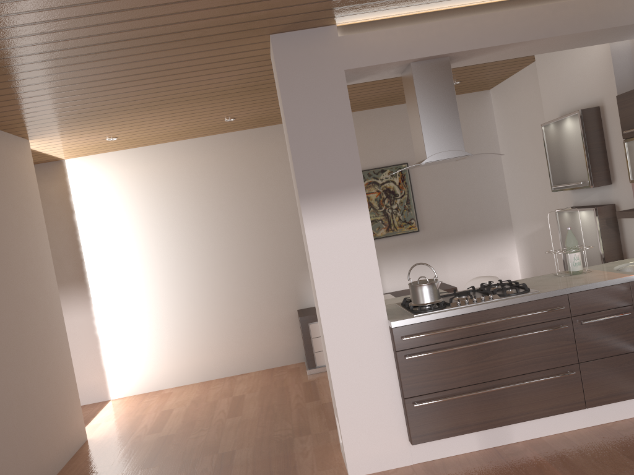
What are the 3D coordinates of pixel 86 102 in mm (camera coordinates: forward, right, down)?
(3956, -1657, -975)

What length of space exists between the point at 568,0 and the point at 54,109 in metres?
3.57

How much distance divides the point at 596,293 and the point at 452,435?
1229 mm

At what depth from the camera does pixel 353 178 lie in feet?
10.8

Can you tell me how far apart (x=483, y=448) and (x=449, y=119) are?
80.6 inches

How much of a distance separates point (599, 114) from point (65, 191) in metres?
5.24

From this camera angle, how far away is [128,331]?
6.09 meters

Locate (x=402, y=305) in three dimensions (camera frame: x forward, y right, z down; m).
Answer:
(3.63, 0.57, 0.45)

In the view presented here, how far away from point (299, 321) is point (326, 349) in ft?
9.27

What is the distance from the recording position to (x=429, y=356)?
3.27 meters

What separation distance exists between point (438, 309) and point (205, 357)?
3.58 meters

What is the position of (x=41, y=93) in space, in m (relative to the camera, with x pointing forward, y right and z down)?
(3.58, -1.79, -0.94)

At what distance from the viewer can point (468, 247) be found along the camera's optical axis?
6.37 meters

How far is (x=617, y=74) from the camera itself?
3922mm

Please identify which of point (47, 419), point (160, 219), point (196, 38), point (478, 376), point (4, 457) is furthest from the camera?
point (160, 219)

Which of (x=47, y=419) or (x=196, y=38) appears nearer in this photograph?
(x=196, y=38)

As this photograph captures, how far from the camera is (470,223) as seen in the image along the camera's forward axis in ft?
20.9

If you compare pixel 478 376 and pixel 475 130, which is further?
pixel 475 130

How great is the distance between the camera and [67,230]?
6.02 m

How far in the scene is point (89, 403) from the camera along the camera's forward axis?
6.08 m

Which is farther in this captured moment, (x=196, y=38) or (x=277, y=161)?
(x=277, y=161)

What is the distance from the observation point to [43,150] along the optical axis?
17.5 ft

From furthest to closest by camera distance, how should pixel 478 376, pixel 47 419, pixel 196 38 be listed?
pixel 47 419, pixel 478 376, pixel 196 38
